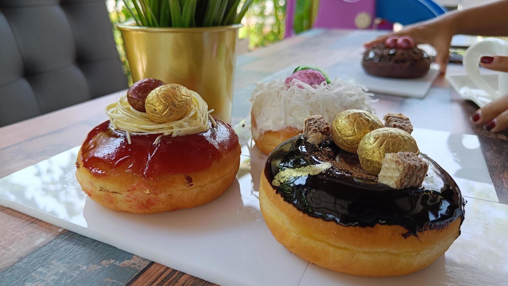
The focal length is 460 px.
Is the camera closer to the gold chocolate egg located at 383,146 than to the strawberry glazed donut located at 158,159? yes
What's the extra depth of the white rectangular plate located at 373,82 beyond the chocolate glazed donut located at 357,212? 0.319 m
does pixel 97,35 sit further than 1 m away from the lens no
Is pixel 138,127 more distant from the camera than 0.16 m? yes
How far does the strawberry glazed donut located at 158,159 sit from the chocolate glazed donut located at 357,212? 0.118 m
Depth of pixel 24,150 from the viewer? 0.351 m
